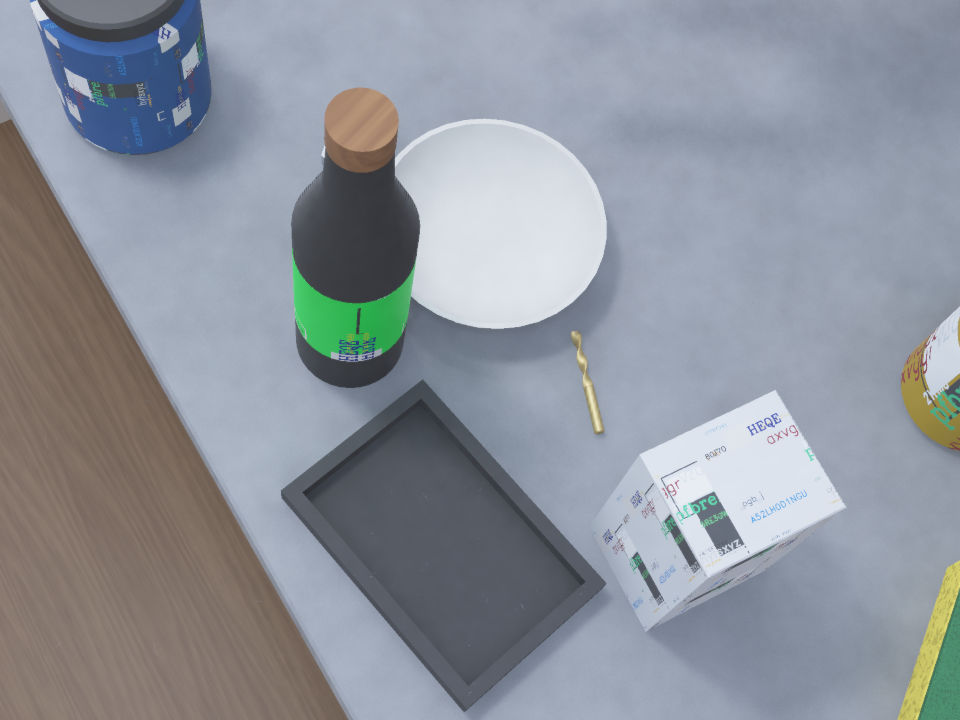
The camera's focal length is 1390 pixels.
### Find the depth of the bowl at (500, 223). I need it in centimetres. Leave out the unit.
80.7

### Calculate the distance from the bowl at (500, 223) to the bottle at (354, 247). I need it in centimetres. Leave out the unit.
20.1

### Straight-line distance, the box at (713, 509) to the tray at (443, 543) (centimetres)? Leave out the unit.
16.9

